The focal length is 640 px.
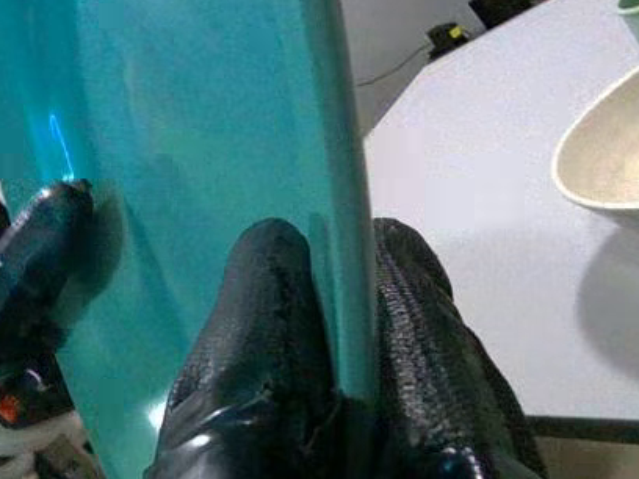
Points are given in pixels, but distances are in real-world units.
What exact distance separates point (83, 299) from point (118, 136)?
0.280 ft

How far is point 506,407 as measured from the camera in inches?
2.62

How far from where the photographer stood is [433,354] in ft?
0.219

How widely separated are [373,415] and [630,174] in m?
0.325

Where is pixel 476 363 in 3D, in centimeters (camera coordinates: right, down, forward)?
(1.6, 1.3, 6.8)

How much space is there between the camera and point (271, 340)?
63 mm

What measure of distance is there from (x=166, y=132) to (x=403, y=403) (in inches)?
3.74

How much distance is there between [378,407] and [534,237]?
383 mm

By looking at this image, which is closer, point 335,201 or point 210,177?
point 335,201

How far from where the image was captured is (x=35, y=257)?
20.7cm

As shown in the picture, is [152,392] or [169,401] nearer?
[169,401]

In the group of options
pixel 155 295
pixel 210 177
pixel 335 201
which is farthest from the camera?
pixel 155 295

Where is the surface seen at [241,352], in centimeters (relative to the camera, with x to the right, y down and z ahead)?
(-0.8, 1.1, 6.2)

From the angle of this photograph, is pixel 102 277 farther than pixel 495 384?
Yes

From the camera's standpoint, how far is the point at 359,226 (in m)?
0.060

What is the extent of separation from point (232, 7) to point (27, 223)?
0.462ft

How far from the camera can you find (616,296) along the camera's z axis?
33.3cm

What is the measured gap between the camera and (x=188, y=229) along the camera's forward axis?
144 mm

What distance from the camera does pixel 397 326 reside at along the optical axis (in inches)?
2.75

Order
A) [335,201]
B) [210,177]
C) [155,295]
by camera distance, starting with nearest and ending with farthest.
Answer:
[335,201]
[210,177]
[155,295]

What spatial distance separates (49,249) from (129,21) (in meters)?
0.103

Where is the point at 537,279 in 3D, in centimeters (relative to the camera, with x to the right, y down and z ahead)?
(12.9, 2.3, 38.6)

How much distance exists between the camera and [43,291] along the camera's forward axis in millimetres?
218
